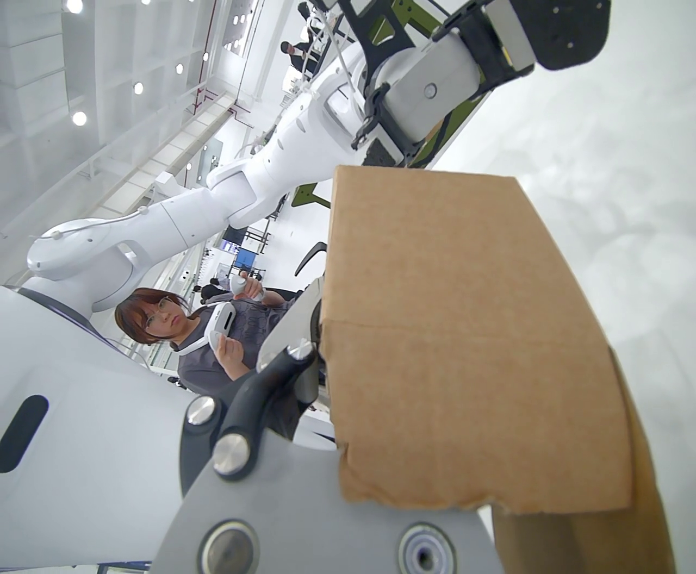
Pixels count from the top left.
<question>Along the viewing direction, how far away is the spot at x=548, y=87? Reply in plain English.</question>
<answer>319 millimeters, roughly.</answer>
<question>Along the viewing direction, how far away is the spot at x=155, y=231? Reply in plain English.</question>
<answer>382 millimeters, roughly.</answer>
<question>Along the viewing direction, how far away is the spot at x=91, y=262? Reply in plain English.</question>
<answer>343 millimeters, roughly.</answer>
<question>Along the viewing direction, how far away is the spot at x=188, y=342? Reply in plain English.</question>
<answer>863 millimeters, roughly.</answer>
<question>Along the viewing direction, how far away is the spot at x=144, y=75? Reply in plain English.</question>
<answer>4308 millimeters, roughly.</answer>
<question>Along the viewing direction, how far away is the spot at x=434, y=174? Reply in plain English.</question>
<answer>109 millimeters, roughly.</answer>
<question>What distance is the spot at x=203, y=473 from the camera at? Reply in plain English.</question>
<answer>Close to 53 millimeters.</answer>
